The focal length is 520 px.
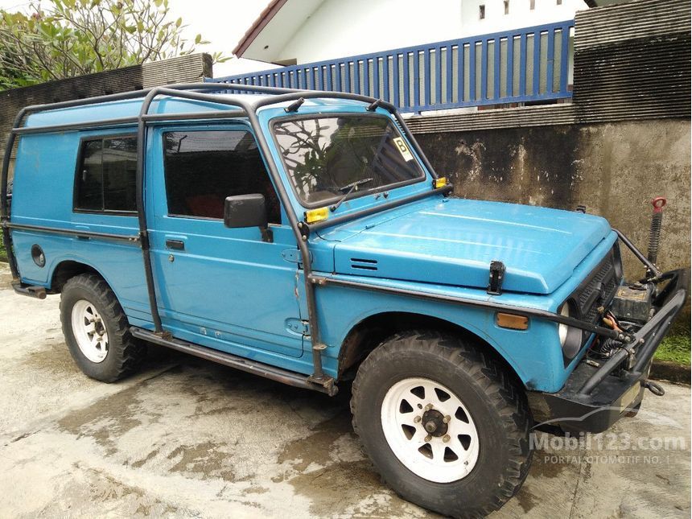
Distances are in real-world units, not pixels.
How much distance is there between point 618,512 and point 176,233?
3.07m

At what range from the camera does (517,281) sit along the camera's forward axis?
7.66 feet

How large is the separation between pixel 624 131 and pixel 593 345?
2693 mm

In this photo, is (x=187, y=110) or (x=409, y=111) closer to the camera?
(x=187, y=110)

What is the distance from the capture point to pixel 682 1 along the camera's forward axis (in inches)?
165

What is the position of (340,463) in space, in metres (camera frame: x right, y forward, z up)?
(-0.03, 3.18, -1.25)

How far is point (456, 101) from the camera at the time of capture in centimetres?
578

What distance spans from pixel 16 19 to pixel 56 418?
9.61 m

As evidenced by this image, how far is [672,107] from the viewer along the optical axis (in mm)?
4395

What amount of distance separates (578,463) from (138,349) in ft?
11.1

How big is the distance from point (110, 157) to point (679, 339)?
4.92 meters

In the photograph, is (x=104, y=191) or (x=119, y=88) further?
(x=119, y=88)

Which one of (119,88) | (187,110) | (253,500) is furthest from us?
(119,88)

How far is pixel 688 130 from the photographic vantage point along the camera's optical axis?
435cm

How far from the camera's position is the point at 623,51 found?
4512 mm

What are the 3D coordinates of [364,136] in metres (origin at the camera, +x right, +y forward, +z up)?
(0.13, 3.63, 0.86)

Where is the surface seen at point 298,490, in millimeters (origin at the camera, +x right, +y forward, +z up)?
(-270, 2939, -1301)

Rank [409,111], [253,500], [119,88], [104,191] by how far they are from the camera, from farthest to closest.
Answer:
[119,88] > [409,111] > [104,191] > [253,500]

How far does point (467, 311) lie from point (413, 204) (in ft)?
4.50

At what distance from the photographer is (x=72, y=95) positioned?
909 cm

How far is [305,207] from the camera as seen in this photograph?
295cm

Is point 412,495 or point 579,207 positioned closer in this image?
point 412,495

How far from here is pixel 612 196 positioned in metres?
4.79
